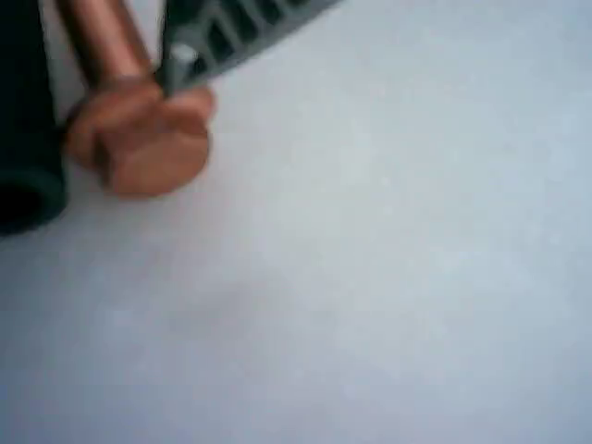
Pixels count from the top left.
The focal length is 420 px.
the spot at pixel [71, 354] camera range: 18.1 cm
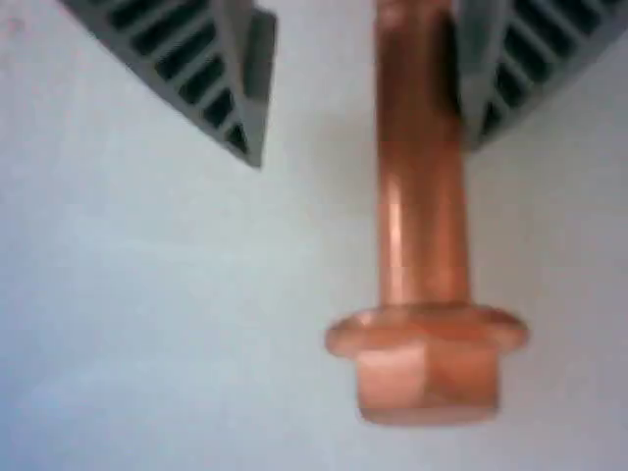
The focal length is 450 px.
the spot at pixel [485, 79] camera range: 8.8 cm
